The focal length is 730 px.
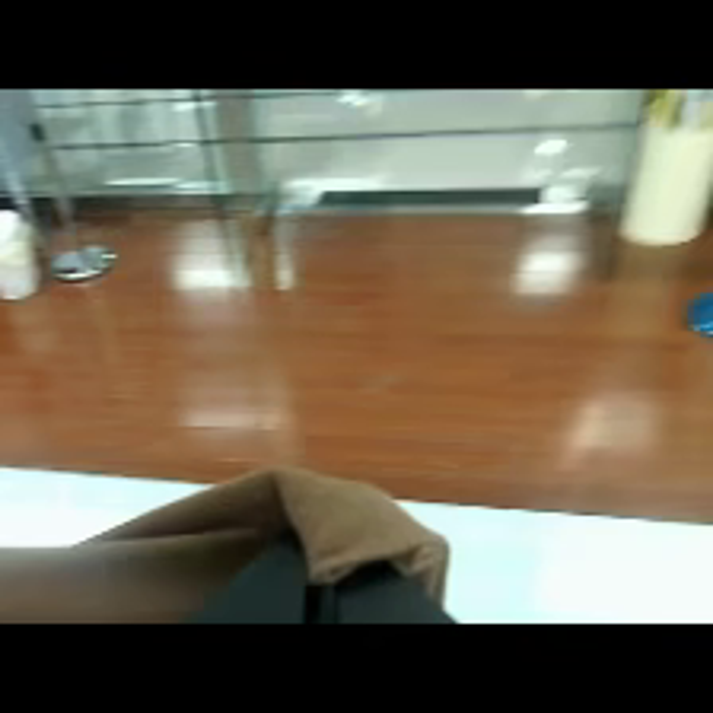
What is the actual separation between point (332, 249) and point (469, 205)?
0.286 m

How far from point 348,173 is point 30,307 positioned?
2.129 feet

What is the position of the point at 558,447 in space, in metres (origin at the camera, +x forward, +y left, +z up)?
(0.901, -0.307, -0.063)

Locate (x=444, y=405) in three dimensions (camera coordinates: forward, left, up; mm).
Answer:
(975, -180, -13)

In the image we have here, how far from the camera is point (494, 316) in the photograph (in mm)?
1115

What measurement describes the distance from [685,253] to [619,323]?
24.0 centimetres

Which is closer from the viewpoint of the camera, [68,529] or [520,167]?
[68,529]

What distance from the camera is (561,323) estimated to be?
42.85 inches

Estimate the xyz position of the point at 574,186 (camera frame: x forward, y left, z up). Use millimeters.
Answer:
(1347, -488, 387)

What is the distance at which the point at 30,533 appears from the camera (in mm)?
890

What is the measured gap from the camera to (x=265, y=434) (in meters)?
0.970

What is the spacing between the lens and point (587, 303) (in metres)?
1.119

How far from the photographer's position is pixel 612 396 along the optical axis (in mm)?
958

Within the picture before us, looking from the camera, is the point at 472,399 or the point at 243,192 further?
the point at 243,192

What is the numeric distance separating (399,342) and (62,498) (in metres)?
0.522

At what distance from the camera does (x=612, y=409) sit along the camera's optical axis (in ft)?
3.084

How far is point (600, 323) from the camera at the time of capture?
1.080 meters

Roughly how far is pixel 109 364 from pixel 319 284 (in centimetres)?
37.0

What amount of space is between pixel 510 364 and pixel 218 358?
1.411 feet

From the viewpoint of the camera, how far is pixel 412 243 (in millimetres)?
1306
